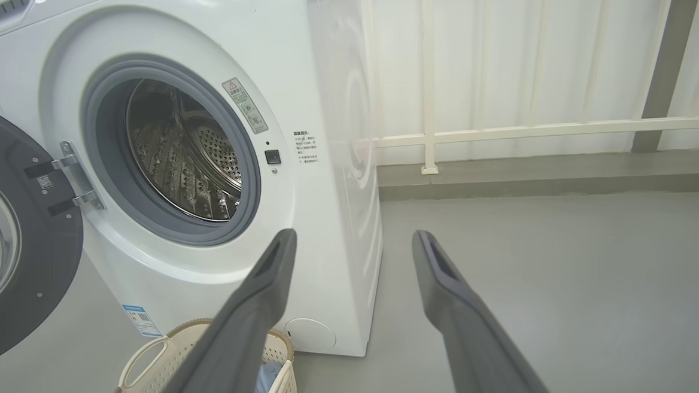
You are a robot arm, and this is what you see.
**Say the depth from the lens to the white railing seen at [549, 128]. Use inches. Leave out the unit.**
41.8

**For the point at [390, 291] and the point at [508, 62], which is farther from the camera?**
point at [508, 62]

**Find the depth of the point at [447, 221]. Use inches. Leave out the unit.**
40.7

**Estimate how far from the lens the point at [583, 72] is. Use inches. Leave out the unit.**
39.0

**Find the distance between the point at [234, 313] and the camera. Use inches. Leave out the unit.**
2.7

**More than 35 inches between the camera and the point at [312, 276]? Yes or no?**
No

